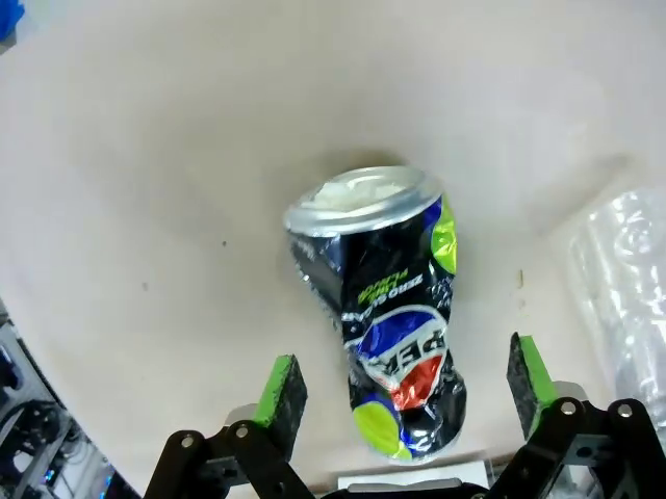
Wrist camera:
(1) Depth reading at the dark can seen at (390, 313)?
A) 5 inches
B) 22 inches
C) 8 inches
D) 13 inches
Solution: A
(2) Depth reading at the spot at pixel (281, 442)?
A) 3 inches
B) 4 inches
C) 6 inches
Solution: B
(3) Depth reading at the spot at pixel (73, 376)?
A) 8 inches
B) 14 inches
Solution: A
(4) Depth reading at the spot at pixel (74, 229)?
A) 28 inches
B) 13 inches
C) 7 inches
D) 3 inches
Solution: C
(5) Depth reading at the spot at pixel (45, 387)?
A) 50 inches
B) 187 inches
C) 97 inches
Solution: A
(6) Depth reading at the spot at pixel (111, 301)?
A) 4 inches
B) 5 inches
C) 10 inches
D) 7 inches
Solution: D
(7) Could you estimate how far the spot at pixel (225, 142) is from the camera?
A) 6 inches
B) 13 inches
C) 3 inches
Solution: A
